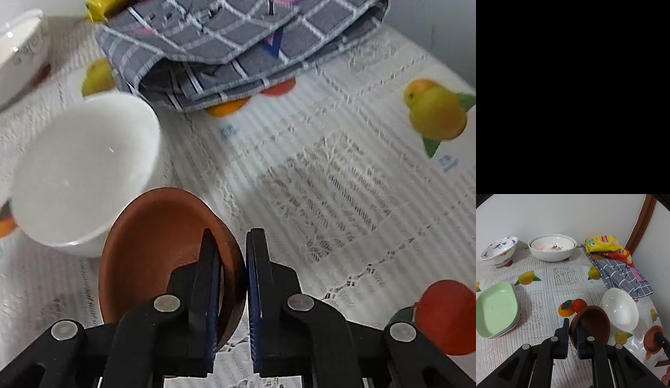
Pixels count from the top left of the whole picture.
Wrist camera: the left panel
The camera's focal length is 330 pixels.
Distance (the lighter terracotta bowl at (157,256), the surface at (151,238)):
8 mm
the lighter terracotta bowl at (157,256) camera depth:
128 mm
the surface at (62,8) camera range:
444 mm
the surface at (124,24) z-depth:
315 mm
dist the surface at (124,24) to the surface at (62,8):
252 mm
